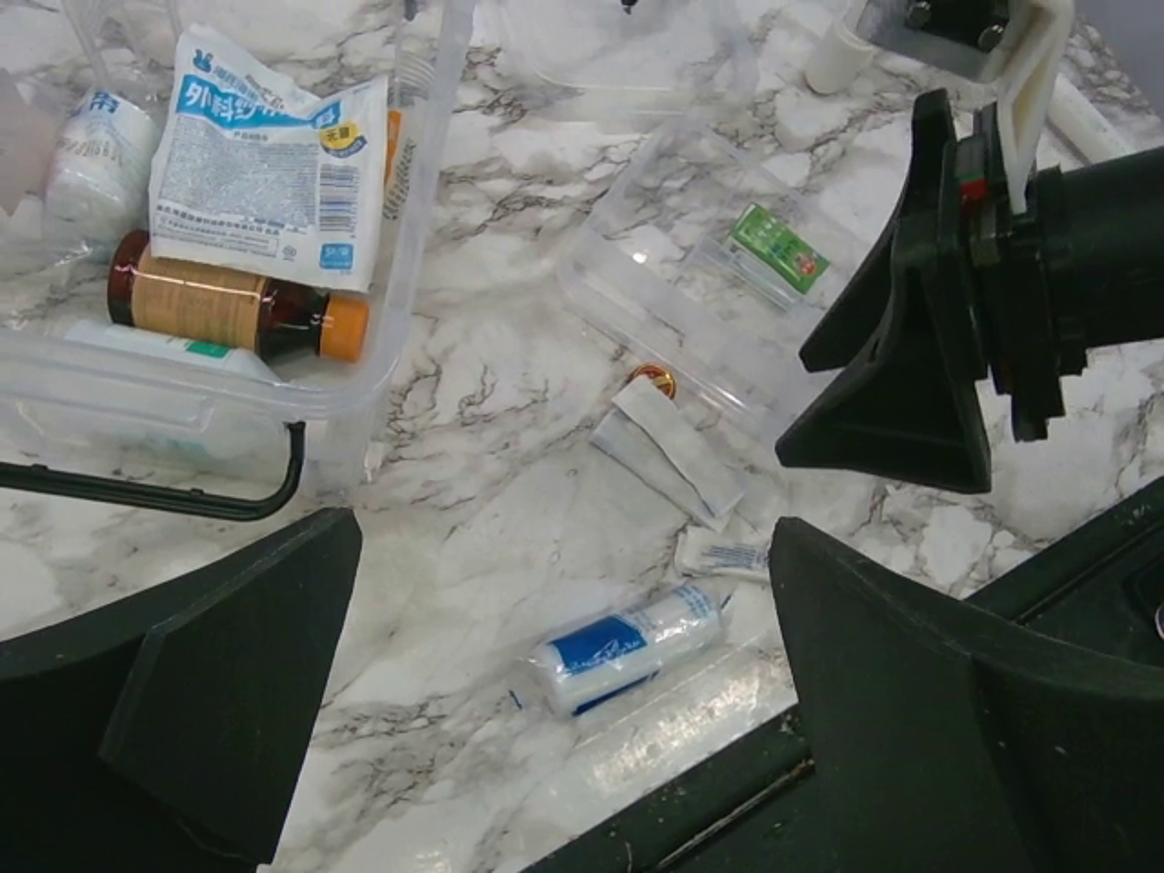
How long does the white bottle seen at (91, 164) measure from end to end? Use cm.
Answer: 6.0 centimetres
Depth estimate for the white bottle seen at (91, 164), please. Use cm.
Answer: 27.6 centimetres
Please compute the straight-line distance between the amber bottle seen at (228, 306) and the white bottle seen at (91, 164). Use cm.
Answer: 7.2 centimetres
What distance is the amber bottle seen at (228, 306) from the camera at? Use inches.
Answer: 11.5 inches
